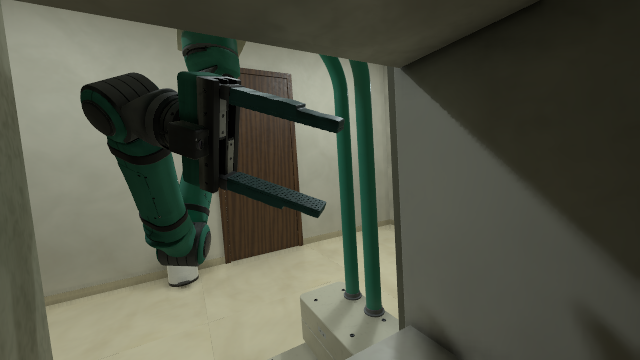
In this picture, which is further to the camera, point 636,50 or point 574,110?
point 574,110

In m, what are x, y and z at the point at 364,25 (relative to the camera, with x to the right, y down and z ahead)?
(0.038, -0.131, 0.209)

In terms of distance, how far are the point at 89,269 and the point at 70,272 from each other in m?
0.12

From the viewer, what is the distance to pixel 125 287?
2.24m

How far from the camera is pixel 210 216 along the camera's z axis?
8.464 ft

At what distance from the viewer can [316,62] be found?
312.6 centimetres

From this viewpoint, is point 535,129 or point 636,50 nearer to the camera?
point 636,50

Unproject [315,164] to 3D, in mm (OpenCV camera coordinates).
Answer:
(-58, -198, 3160)

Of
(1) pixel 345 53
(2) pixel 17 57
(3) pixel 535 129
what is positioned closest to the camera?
(3) pixel 535 129

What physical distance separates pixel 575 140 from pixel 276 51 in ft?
10.30

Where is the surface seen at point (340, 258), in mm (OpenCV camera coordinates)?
(215, 823, 2589)

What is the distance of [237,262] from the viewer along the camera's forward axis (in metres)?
2.67

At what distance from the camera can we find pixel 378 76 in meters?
3.62

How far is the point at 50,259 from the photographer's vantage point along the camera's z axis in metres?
2.01

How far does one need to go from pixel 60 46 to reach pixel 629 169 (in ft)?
10.31

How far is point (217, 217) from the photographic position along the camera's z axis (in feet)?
8.57

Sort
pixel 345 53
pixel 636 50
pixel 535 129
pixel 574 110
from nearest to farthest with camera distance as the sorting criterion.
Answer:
pixel 636 50, pixel 574 110, pixel 535 129, pixel 345 53

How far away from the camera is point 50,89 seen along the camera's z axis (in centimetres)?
198.3

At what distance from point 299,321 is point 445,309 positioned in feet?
5.04

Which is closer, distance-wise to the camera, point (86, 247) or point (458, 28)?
point (458, 28)

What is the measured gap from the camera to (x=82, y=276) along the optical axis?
210.8 cm

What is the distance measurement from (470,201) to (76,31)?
308.3 centimetres

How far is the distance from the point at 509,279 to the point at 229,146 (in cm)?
32.0
